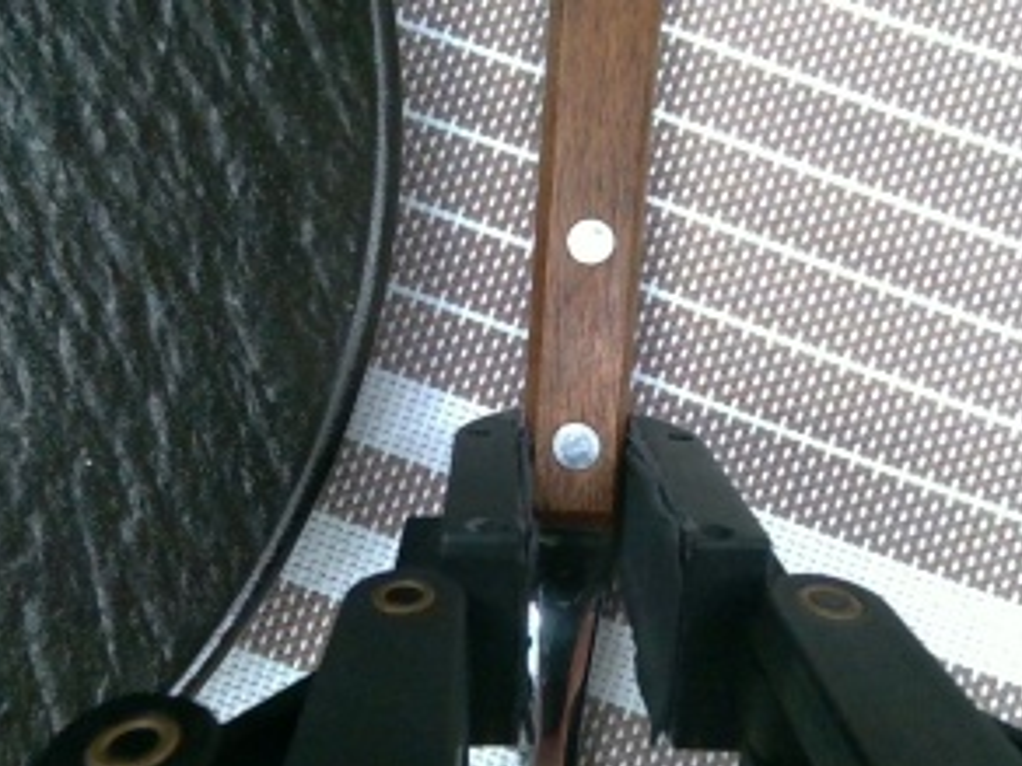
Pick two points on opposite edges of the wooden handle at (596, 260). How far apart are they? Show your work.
True size ≈ 1.1 cm
Edges: (536, 256), (638, 264)
Size in pixels = √((638 − 536)² + (264 − 256)²) = 102 px
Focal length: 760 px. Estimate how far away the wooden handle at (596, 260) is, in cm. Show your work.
Distance = focal length × true size / size in pixels = 760 × 1.1 / 102 = 8.2 cm
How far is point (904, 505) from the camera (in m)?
0.111
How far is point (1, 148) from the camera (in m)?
0.105
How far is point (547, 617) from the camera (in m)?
0.089
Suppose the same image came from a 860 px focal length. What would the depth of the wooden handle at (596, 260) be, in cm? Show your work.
Distance = focal length × true size / size in pixels = 860 × 1.1 / 102 = 9.3 cm
